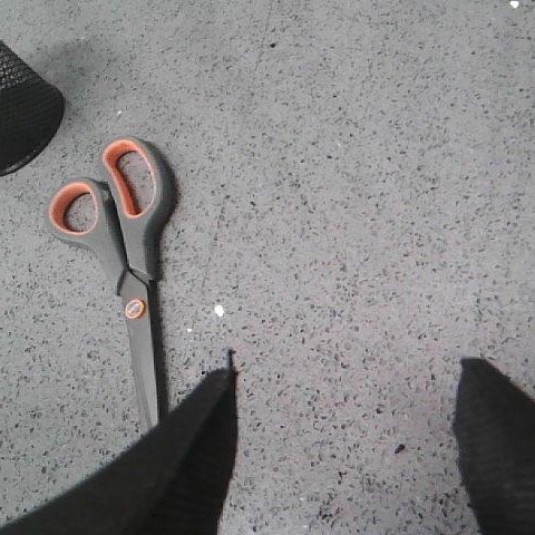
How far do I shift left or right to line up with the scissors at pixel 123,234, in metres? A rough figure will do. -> 0.12 m to the left
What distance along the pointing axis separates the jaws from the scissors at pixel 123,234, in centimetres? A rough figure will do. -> 19 cm
